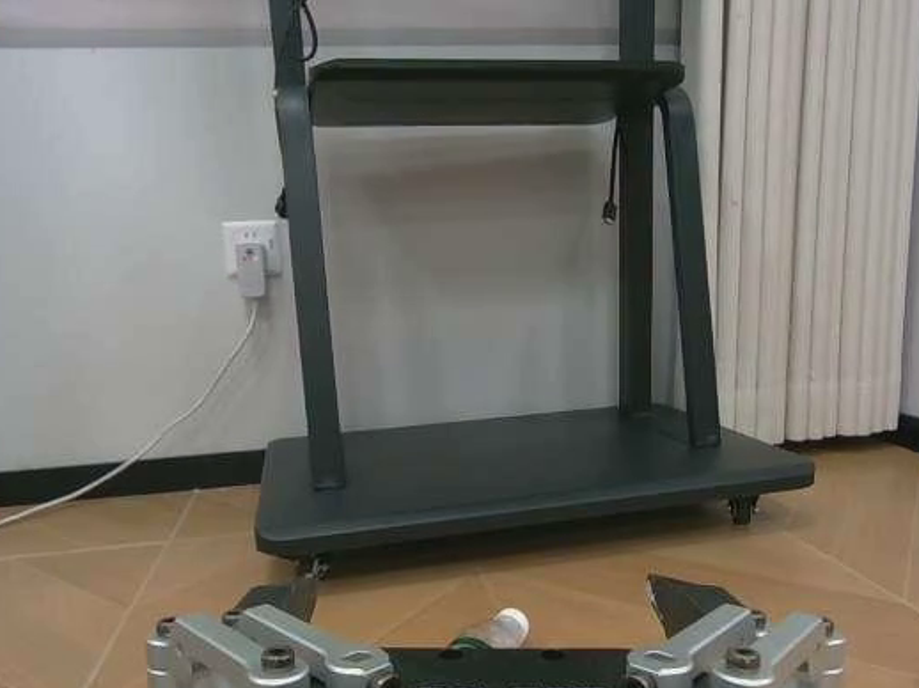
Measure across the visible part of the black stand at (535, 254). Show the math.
Actual size ≈ 54.4 cm
Edges: (535, 61), (535, 523)
Size in the image = 523 - 61 = 462 px
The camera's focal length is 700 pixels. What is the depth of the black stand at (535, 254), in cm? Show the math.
Depth = focal length × actual size / size in the image = 700 × 54.4 / 462 = 82.4 cm
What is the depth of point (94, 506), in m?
1.119
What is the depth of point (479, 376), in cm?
122.6
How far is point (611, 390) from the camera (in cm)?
127.5
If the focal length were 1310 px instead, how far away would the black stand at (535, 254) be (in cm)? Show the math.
Depth = focal length × actual size / size in the image = 1310 × 54.4 / 462 = 154.3 cm
